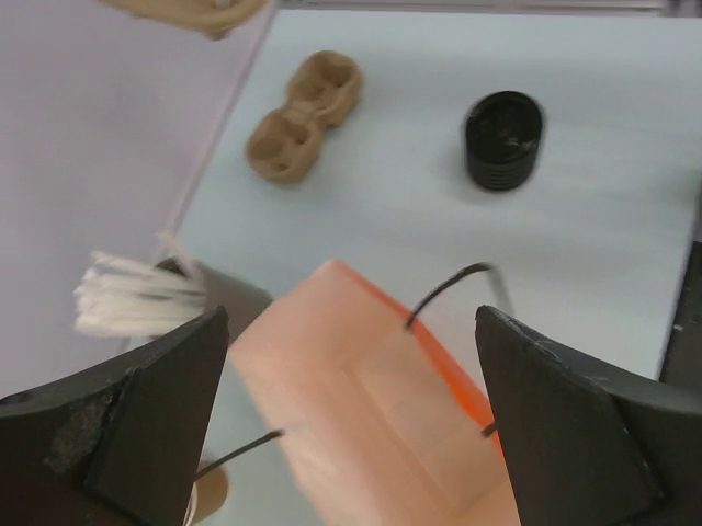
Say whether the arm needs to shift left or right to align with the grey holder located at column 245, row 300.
Left
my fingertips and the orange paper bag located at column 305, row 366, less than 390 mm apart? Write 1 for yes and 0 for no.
1
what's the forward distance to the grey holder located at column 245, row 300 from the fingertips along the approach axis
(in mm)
Around 238 mm
